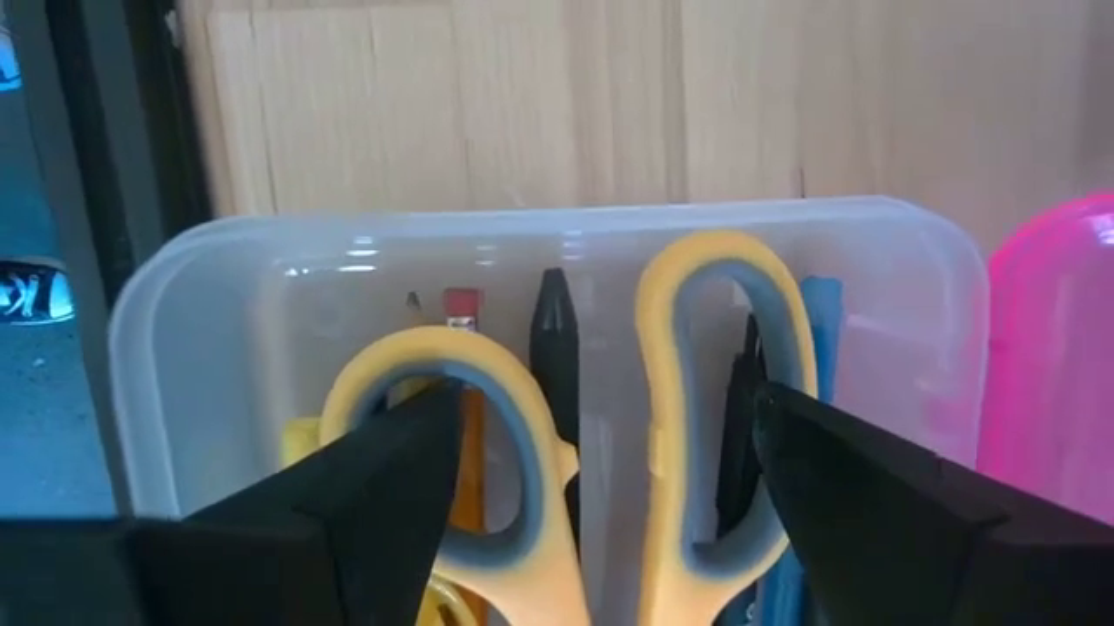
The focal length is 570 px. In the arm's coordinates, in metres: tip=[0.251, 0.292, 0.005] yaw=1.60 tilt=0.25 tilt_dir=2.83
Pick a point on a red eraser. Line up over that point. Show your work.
Red eraser: pixel (460, 312)
Spot straight below the gripper: (601, 396)
Error right in the picture ≈ -0.028 m
Error up in the picture ≈ 0.018 m
Picture right, in the arm's axes = (cos(yaw), sin(yaw)) = (cos(1.60), sin(1.60)) = (-0.029, 1.000)
Picture up, in the arm's axes = (-sin(yaw), cos(yaw)) = (-1.000, -0.029)
Move = error right · picture right + error up · picture up = -0.028 · (-0.029, 1.000) + 0.018 · (-1.000, -0.029) = (-0.017, -0.029) m
Target = tip + move = (0.251, 0.292) + (-0.017, -0.029) = (0.234, 0.263) m
Length of the move = √((-0.017)² + (-0.029)²) = 0.034 m
Lined up before moving (within 0.02 m)? 0.034 ≥ 0.02, so no
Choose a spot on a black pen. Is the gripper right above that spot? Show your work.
Black pen: pixel (556, 348)
Spot straight below the gripper: (601, 396)
Error right in the picture ≈ -0.011 m
Error up in the picture ≈ 0.012 m
Picture right, in the arm's axes = (cos(yaw), sin(yaw)) = (cos(1.60), sin(1.60)) = (-0.029, 1.000)
Picture up, in the arm's axes = (-sin(yaw), cos(yaw)) = (-1.000, -0.029)
Move = error right · picture right + error up · picture up = -0.011 · (-0.029, 1.000) + 0.012 · (-1.000, -0.029) = (-0.012, -0.011) m
Target = tip + move = (0.251, 0.292) + (-0.012, -0.011) = (0.239, 0.281) m
Length of the move = √((-0.012)² + (-0.011)²) = 0.016 m
Lined up (within 0.02 m)? 0.016 < 0.02, so yes
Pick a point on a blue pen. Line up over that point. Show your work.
Blue pen: pixel (820, 313)
Spot straight below the gripper: (601, 396)
Error right in the picture ≈ 0.044 m
Error up in the picture ≈ 0.018 m
Picture right, in the arm's axes = (cos(yaw), sin(yaw)) = (cos(1.60), sin(1.60)) = (-0.029, 1.000)
Picture up, in the arm's axes = (-sin(yaw), cos(yaw)) = (-1.000, -0.029)
Move = error right · picture right + error up · picture up = 0.044 · (-0.029, 1.000) + 0.018 · (-1.000, -0.029) = (-0.019, 0.043) m
Target = tip + move = (0.251, 0.292) + (-0.019, 0.043) = (0.232, 0.335) m
Length of the move = √((-0.019)² + 0.043²) = 0.047 m
Lined up before moving (within 0.02 m)? 0.047 ≥ 0.02, so no
